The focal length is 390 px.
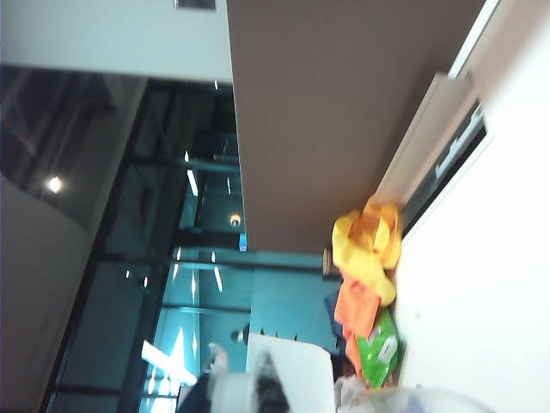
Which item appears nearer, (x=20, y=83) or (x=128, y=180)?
(x=20, y=83)

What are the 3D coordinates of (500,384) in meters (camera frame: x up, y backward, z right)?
(-0.198, -0.433, 0.244)

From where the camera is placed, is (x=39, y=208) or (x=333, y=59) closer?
(x=333, y=59)

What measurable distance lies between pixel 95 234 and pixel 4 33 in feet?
5.129

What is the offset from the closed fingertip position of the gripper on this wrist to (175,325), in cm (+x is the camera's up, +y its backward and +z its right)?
(-133.6, -438.0, -118.1)

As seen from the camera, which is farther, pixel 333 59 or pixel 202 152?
pixel 202 152

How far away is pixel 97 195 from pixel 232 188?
194.7cm

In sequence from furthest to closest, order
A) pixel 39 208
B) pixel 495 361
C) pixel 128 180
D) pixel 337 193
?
pixel 128 180, pixel 39 208, pixel 337 193, pixel 495 361

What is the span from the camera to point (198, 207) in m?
4.919

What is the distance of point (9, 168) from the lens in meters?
2.468

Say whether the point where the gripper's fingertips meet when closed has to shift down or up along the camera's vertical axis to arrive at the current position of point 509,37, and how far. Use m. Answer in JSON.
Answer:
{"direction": "up", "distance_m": 0.234}

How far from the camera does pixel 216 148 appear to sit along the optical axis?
15.886 feet

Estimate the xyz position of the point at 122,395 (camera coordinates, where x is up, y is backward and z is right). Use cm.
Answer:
(-175.5, -362.9, -145.5)

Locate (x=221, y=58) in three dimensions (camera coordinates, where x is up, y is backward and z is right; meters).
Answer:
(0.809, -2.157, -0.323)

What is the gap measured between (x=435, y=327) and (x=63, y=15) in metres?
2.318

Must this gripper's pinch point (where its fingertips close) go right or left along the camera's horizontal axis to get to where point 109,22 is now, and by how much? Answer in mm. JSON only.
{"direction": "left", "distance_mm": 888}

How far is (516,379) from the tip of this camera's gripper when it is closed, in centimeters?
42.7

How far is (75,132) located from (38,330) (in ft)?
4.992

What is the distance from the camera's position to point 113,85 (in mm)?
3439

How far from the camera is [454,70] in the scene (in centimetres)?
57.3

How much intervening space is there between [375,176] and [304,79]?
303 mm

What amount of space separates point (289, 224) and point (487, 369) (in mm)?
613

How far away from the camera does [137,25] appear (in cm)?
207.0

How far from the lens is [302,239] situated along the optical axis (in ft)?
3.588

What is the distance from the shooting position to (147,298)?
4122mm

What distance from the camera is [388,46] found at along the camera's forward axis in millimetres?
538

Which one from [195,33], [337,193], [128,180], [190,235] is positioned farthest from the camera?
[190,235]
